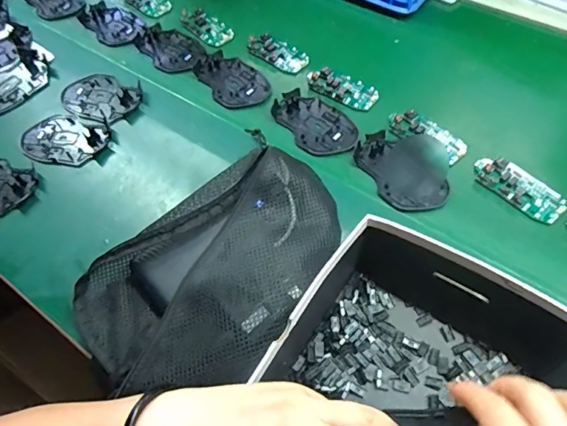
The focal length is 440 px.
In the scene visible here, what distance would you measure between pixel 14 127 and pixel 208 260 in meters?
0.355

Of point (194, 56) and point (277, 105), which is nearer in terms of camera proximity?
point (277, 105)

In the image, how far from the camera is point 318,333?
1.314 ft

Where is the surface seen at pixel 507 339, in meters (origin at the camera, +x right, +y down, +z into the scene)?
(0.215, 0.121, 0.423)

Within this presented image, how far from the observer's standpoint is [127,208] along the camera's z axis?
50.3 centimetres

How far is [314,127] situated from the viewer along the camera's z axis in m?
0.549

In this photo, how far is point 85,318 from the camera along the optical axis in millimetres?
418

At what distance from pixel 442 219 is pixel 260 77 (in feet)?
1.011

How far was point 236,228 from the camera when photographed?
42.5cm

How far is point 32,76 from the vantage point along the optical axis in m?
0.610

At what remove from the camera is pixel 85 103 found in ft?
1.906

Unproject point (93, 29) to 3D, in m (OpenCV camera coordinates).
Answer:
(-0.293, -0.284, 0.682)

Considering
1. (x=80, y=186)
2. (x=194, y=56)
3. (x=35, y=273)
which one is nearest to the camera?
(x=35, y=273)

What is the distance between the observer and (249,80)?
60.1 centimetres

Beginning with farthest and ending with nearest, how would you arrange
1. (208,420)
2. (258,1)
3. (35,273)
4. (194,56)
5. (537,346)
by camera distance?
(258,1)
(194,56)
(35,273)
(537,346)
(208,420)

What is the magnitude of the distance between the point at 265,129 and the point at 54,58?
33.7 centimetres

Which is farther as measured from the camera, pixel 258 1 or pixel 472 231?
pixel 258 1

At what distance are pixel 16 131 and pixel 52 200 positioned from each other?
0.386 feet

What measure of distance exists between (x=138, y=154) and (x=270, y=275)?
9.89 inches

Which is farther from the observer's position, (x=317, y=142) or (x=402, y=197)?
(x=317, y=142)

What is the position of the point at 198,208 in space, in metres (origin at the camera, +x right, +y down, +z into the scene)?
(-0.084, -0.004, 0.436)

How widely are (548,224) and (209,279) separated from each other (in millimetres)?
351

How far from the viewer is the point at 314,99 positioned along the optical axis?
57.7 cm
